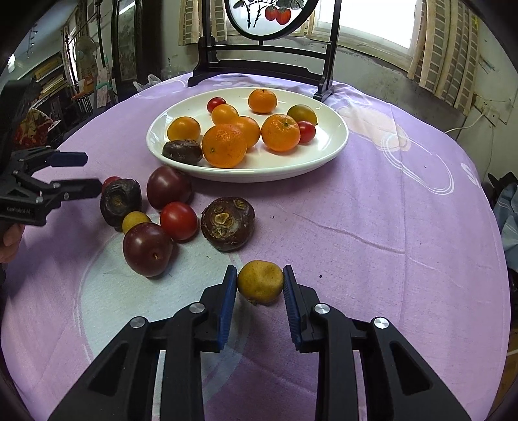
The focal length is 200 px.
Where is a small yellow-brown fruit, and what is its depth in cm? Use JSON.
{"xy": [261, 283], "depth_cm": 11.1}
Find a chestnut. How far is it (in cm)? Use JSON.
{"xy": [120, 201], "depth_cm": 14.6}
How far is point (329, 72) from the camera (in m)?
0.320
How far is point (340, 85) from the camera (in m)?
0.418
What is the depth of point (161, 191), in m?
0.150
